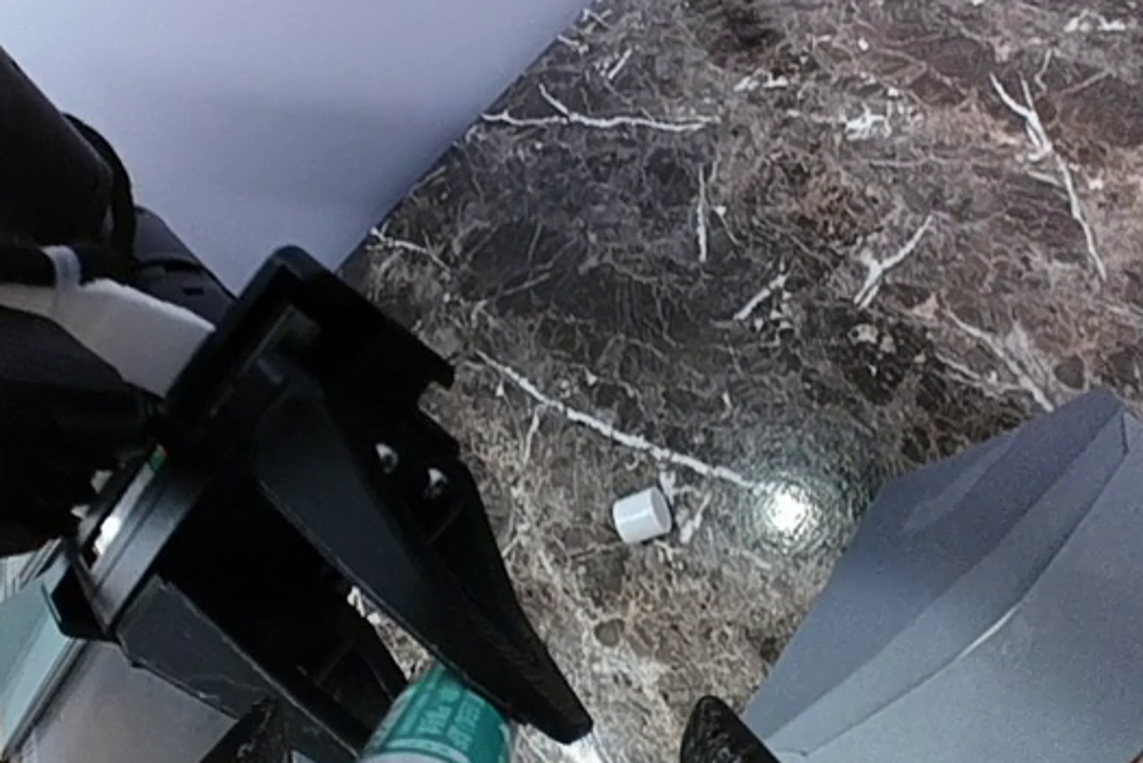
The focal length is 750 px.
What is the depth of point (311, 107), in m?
0.69
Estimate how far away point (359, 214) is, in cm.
75.4
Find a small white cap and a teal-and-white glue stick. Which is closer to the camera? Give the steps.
Small white cap: pixel (642, 516), depth ≈ 35.5 cm
Teal-and-white glue stick: pixel (440, 759), depth ≈ 8.8 cm
Compare the depths: 8.8 < 35.5
Closer: teal-and-white glue stick
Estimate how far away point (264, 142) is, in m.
0.68
